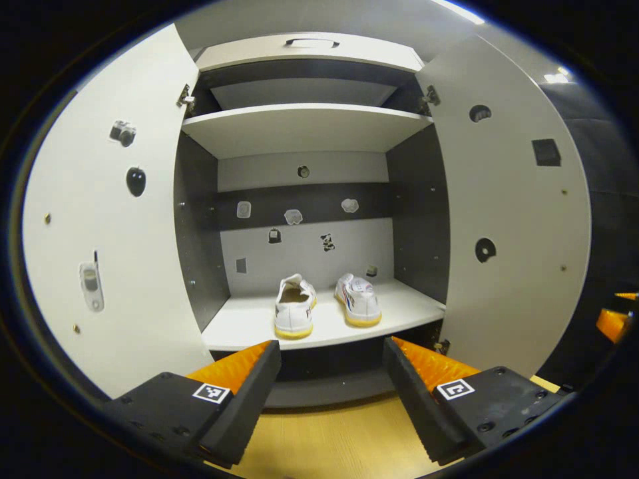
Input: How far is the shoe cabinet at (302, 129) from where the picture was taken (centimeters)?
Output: 41.3 cm
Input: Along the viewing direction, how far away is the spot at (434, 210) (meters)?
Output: 0.394 m
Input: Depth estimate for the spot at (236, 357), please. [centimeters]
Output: 10.5 cm
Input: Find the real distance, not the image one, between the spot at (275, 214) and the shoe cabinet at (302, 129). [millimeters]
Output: 261 mm
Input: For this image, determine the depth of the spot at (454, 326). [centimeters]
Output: 31.4 cm
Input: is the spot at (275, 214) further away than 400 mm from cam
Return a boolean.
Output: true
